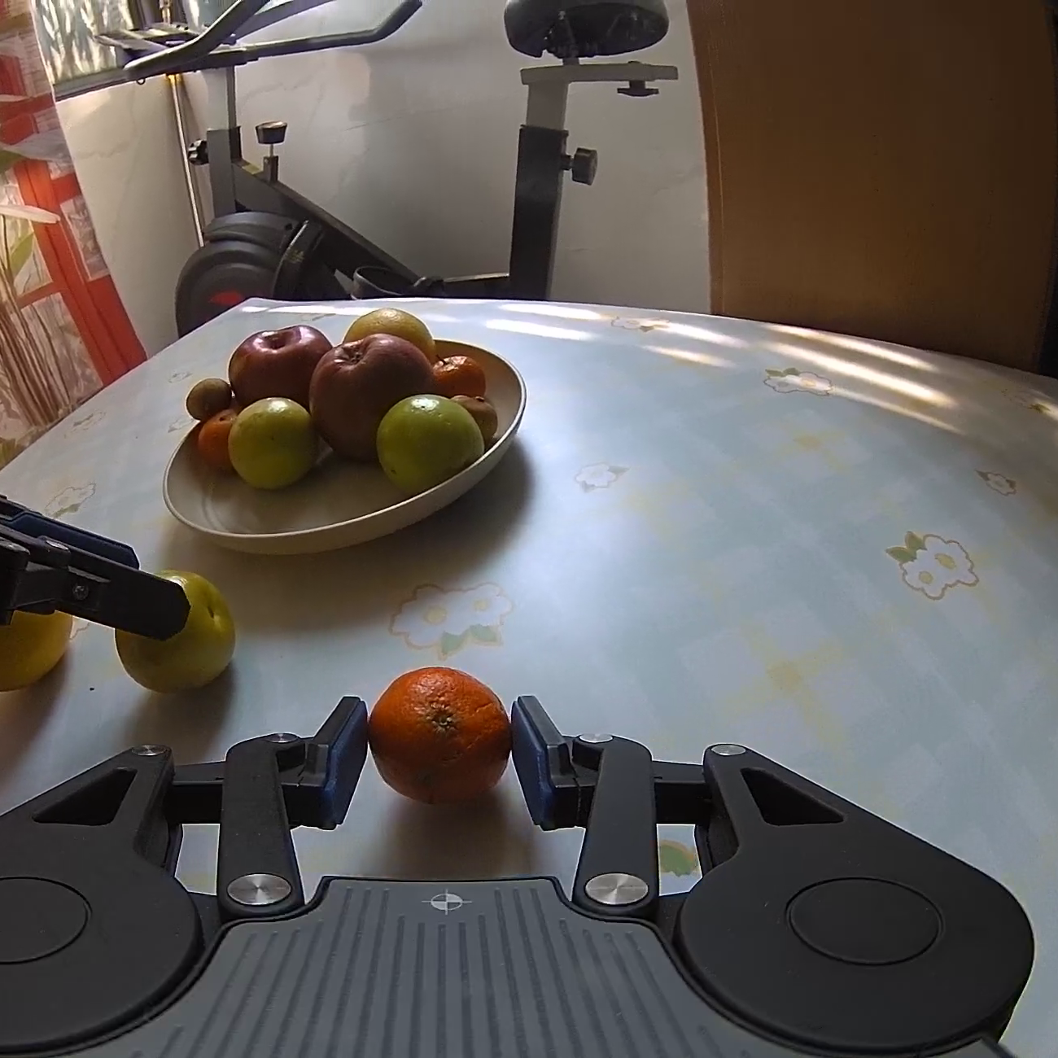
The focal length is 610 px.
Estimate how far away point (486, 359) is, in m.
0.333
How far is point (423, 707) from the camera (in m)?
0.137
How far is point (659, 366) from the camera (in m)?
0.350
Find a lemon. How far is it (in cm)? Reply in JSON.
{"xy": [16, 648], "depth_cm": 21.5}
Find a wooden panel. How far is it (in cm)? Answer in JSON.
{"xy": [873, 163], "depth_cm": 28.6}
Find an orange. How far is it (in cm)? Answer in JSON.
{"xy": [439, 733], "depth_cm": 13.5}
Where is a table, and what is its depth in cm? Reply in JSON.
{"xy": [751, 570], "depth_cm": 21.4}
